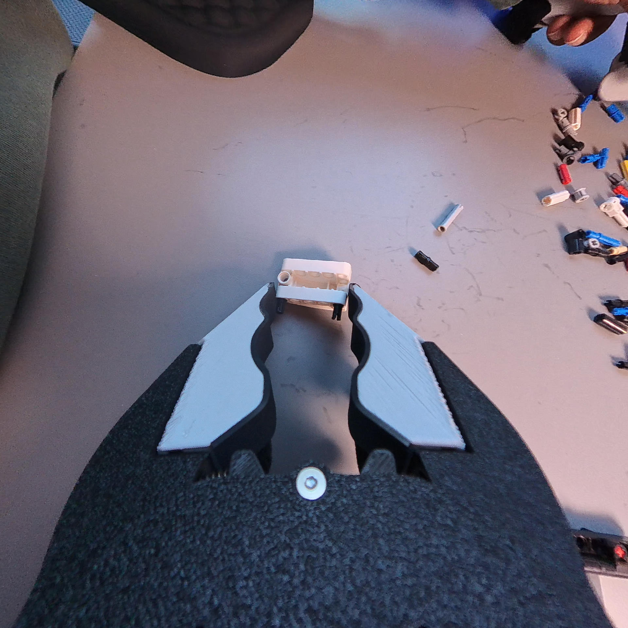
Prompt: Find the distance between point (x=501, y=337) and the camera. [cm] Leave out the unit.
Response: 16.4

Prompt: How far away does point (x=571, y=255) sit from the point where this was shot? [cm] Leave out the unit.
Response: 18.4

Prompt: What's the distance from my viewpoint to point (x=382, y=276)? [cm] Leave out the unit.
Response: 16.5

